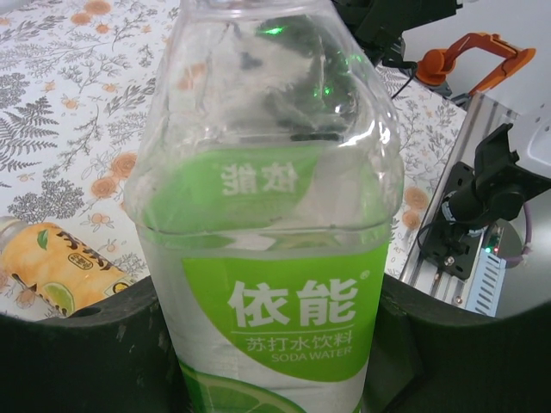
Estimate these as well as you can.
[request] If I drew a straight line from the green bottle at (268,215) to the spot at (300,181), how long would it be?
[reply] 9 mm
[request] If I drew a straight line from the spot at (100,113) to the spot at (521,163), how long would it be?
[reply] 522 mm
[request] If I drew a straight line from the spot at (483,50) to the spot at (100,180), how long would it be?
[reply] 677 mm
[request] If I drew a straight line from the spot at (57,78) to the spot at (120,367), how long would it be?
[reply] 546 mm
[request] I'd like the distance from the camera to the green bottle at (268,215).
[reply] 64 mm
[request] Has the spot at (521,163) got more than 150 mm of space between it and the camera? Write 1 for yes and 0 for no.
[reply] 1
